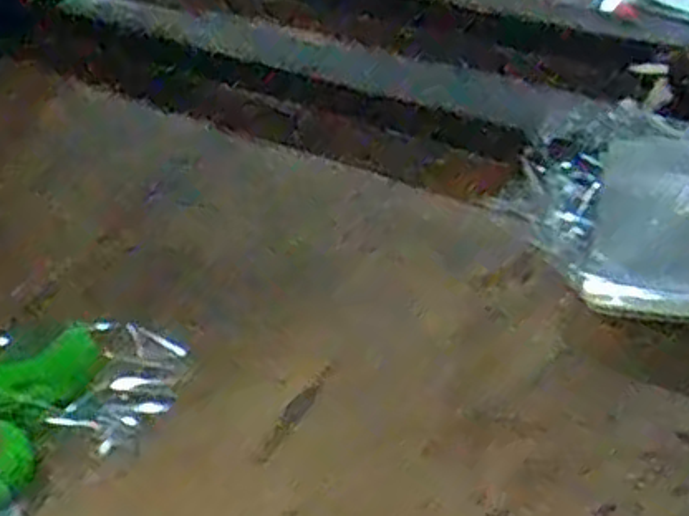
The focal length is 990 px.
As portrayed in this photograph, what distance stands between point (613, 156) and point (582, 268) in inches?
3.81

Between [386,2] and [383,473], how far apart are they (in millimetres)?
478

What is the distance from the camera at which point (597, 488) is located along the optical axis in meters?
0.575

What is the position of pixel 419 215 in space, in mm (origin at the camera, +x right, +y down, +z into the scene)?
(61, -34, 796)

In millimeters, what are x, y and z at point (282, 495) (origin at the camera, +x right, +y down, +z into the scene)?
(-37, 144, 599)

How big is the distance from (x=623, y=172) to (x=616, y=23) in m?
0.354

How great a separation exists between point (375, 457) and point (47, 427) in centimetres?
21.3

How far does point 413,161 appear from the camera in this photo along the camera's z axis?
0.884 metres

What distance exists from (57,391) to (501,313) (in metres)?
0.310

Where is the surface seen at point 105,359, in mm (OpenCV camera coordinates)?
(-163, 70, 682)

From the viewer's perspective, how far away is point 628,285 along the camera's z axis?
667 millimetres

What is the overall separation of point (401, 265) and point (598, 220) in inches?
5.99

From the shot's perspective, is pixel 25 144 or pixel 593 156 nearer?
pixel 593 156

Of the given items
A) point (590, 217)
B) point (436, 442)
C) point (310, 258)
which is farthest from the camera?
point (310, 258)

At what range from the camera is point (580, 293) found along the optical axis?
2.222 feet

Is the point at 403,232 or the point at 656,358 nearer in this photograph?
the point at 656,358

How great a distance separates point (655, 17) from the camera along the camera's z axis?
3.207 ft

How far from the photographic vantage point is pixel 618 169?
2.375 feet

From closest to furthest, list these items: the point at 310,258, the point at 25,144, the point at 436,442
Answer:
the point at 436,442, the point at 310,258, the point at 25,144

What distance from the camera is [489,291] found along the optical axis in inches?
28.27

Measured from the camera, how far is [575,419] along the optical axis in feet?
2.018

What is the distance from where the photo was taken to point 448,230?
31.13 inches

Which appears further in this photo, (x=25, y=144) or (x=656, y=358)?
(x=25, y=144)
